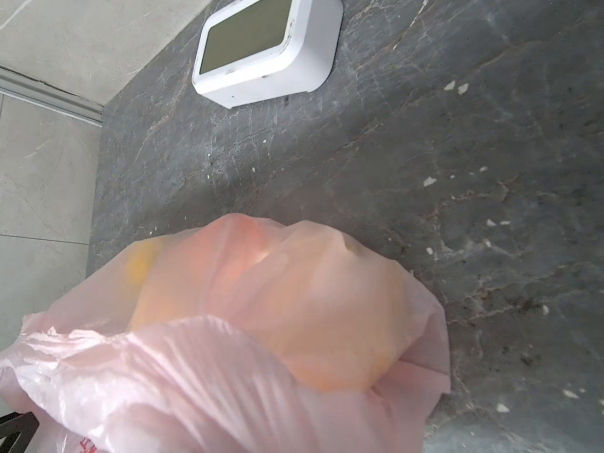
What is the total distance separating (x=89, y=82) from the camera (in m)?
0.587

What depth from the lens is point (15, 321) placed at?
1.761ft

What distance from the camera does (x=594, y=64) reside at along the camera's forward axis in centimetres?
18.7

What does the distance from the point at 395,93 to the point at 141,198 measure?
0.378 m

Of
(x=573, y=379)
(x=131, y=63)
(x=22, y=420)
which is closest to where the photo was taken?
(x=573, y=379)

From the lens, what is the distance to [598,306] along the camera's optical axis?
17.7 cm

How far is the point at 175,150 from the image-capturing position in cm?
41.1

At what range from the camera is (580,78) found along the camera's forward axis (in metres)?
0.190

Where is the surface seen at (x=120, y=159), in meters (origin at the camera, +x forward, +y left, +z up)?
(0.529, 0.322, 0.112)

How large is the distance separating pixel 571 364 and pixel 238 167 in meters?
0.261

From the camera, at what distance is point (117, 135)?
1.824 feet

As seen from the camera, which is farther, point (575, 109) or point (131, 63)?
point (131, 63)

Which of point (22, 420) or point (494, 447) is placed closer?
point (494, 447)

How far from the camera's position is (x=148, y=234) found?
0.430m

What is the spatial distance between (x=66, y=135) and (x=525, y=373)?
2.631ft

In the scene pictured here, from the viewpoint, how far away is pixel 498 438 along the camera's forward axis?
0.624 feet

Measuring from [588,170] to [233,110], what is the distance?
27.2cm

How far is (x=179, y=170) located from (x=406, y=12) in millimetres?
284

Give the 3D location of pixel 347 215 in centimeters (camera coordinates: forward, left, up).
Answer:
(25.1, -2.9, 0.7)

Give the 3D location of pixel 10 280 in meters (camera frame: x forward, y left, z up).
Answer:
(0.533, 0.565, -0.102)

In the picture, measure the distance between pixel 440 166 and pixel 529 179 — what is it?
1.59 inches

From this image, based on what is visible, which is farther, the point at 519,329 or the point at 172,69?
the point at 172,69

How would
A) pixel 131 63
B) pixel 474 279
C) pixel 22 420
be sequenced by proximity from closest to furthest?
pixel 474 279 < pixel 22 420 < pixel 131 63
